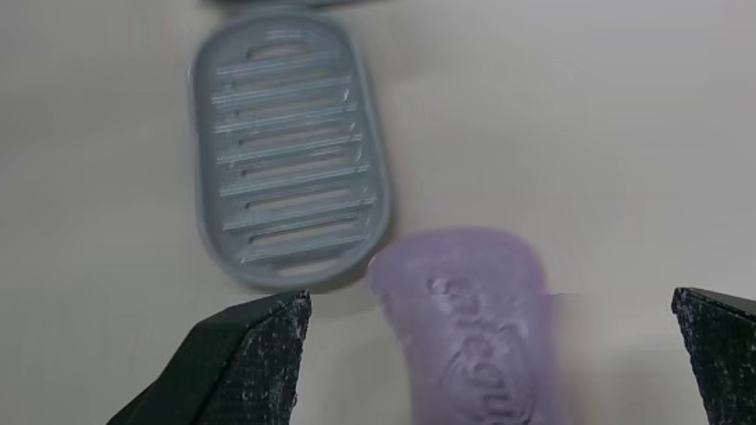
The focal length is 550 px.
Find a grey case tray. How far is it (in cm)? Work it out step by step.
Position in the image: (292, 182)
Endpoints: (196, 155), (381, 143)
Size in pixels = sqrt((381 - 196)^2 + (155 - 143)^2) = 185 px
Physical size ≈ 5.4 cm
Depth = focal length * physical size / size in pixels = 550 * 5.4 / 185 = 16.1 cm
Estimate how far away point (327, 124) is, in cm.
16.9
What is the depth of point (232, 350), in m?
0.071
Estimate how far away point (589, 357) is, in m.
0.140
